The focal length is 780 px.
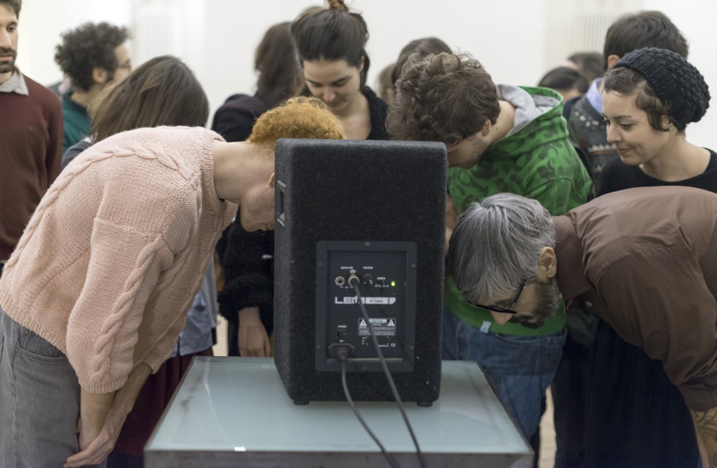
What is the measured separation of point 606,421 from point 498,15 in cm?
411

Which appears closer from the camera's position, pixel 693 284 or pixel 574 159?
pixel 693 284

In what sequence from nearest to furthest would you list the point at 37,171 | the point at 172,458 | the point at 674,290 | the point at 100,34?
1. the point at 172,458
2. the point at 674,290
3. the point at 37,171
4. the point at 100,34

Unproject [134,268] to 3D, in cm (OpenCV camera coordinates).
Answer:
(-32, 5, 112)

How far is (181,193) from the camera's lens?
3.76ft

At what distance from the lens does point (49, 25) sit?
4984mm

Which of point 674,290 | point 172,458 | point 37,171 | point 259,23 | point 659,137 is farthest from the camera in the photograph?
point 259,23

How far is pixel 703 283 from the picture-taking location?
1.20 metres

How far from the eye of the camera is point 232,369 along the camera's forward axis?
1.23 meters

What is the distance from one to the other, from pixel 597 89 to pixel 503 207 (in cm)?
83

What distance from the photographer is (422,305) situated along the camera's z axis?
1.05 metres

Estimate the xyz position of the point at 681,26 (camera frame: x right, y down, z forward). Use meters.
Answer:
(1.68, -1.08, 4.09)

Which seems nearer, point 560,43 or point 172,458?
point 172,458

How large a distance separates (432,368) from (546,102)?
0.79 metres

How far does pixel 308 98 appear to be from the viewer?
135 cm

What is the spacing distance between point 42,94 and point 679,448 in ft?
5.94

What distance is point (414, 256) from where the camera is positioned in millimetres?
1021

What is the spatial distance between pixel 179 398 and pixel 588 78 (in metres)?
3.13

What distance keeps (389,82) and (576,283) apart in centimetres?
133

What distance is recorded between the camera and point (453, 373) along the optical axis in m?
1.25

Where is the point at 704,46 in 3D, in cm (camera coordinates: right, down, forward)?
(165, -89, 374)

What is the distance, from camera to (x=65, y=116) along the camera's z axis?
105 inches

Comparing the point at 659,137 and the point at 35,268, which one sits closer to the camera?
the point at 35,268
